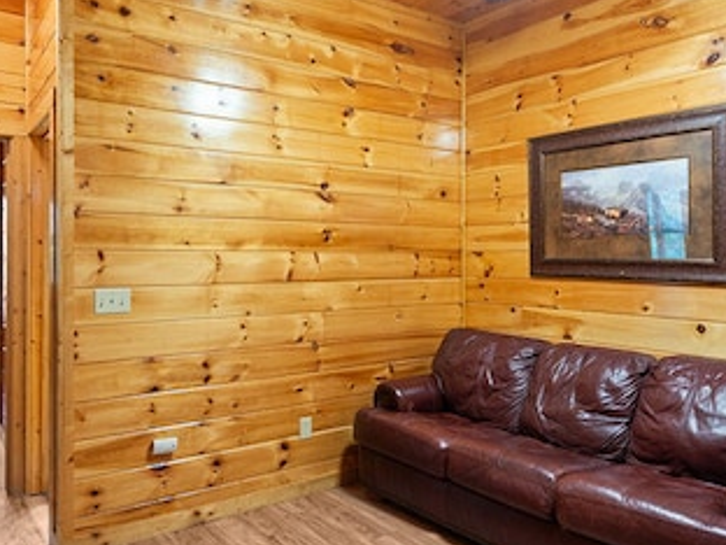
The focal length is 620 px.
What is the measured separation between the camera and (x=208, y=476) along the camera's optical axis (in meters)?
3.13

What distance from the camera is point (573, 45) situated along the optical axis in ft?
11.3

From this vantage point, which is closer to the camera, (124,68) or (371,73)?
(124,68)

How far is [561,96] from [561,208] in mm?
628

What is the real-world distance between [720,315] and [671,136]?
875 millimetres

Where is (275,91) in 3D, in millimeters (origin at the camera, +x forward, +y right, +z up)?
(3335, -470, 966)

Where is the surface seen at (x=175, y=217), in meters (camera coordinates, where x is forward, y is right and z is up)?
(3.02, -0.91, 0.27)

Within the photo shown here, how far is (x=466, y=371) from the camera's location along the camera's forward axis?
345 centimetres

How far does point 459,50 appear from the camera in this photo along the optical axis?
4134 millimetres

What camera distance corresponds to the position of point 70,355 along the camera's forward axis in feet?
8.97

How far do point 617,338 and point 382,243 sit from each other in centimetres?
141

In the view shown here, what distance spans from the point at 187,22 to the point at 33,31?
36.6 inches

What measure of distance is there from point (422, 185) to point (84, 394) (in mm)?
2269

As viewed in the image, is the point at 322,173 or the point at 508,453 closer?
the point at 508,453

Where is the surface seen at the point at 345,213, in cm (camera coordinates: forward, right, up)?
(360, -10, 34)

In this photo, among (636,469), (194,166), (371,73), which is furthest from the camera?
(371,73)

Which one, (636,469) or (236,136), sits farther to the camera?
(236,136)

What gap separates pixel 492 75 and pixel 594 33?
2.36ft

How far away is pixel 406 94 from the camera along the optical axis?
387 centimetres

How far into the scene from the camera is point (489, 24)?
13.0ft

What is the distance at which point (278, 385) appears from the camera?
132 inches

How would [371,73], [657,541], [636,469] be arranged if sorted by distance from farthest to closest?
1. [371,73]
2. [636,469]
3. [657,541]

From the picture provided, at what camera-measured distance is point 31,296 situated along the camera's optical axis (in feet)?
11.1
